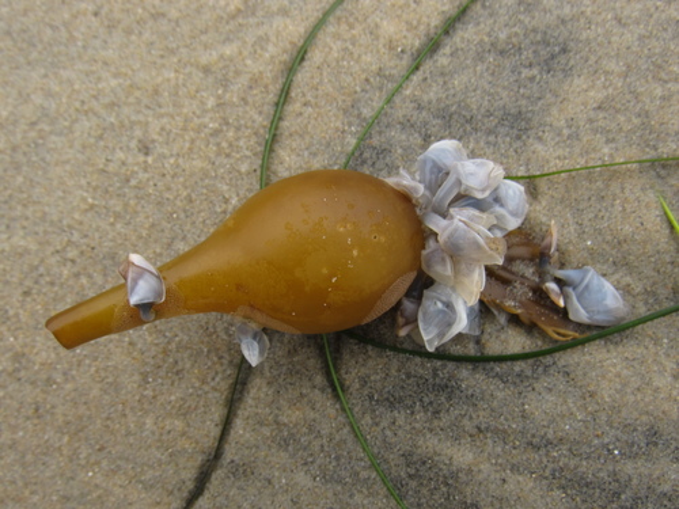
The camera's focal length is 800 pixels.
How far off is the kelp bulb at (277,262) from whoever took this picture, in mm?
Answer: 223 mm.
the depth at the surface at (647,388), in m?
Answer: 0.268 m.
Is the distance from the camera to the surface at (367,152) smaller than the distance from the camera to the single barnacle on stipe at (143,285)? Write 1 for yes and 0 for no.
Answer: 0
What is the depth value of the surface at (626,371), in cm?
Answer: 26.9 cm.
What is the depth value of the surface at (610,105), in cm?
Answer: 28.4 cm.
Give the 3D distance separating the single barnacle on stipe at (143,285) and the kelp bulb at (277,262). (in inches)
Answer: 1.5 in.
